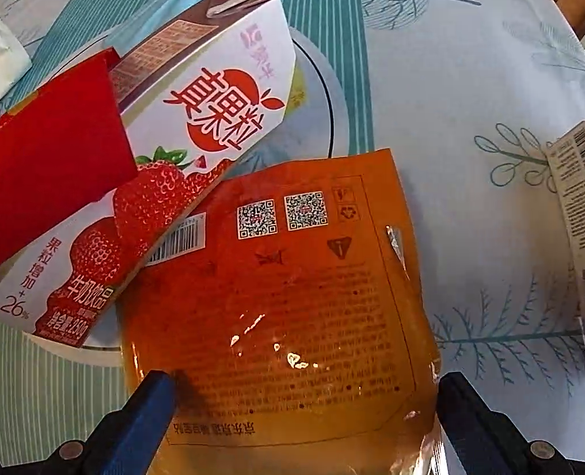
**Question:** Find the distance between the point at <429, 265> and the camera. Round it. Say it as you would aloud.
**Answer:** twelve centimetres

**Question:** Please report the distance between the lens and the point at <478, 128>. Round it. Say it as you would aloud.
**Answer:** fourteen centimetres

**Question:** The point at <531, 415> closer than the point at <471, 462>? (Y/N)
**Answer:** N

